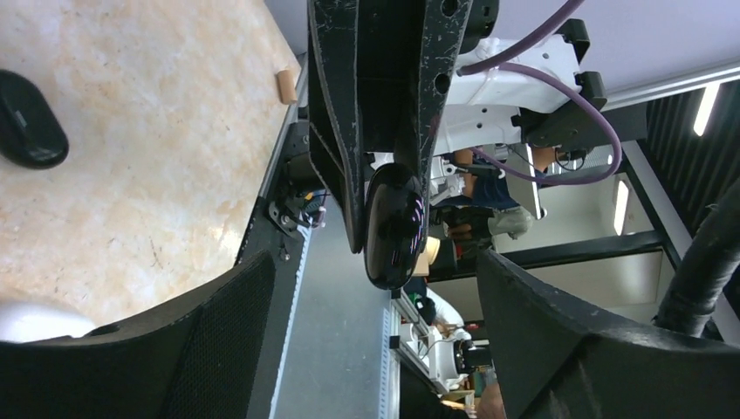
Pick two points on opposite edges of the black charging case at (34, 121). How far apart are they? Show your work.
True size ≈ 5.7 cm
Opposite edges: (34, 85), (34, 168)
Size in pixels = 168 − 85 = 83 px
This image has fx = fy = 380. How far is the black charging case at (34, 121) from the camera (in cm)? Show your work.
Distance = focal length × true size ÷ size in pixels = 380 × 5.7 ÷ 83 = 26.1 cm
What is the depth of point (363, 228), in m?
0.174
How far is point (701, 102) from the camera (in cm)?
342.9
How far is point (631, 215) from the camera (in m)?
4.150
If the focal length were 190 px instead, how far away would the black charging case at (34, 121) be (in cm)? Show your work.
Distance = focal length × true size ÷ size in pixels = 190 × 5.7 ÷ 83 = 13.0 cm
